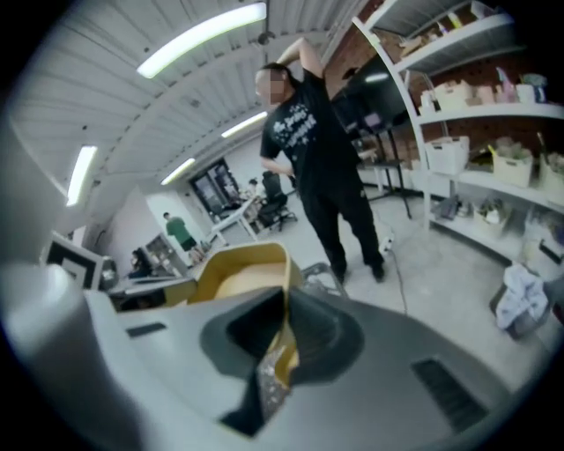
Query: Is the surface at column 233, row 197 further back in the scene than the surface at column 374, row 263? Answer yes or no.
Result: yes
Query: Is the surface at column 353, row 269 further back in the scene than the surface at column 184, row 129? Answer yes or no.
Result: no
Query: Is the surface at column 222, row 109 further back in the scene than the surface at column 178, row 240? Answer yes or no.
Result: no
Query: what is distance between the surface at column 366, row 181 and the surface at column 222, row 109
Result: 3.46 m
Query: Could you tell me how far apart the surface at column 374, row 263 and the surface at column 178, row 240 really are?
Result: 3.98 m
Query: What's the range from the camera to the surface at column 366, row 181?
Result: 2.41 m
